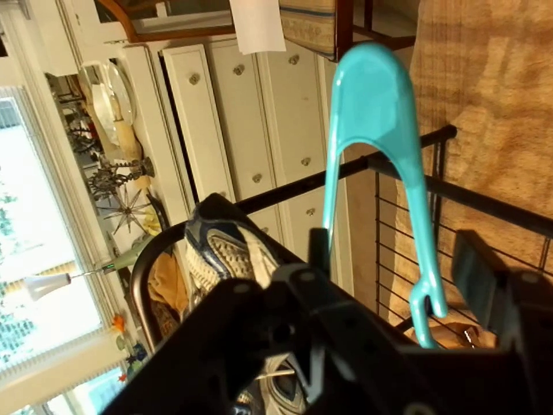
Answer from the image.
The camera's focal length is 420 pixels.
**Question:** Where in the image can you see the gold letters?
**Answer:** no gold letters in this image

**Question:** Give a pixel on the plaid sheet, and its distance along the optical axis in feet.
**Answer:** not in this picture

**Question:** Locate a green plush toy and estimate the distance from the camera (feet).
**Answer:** not in the image

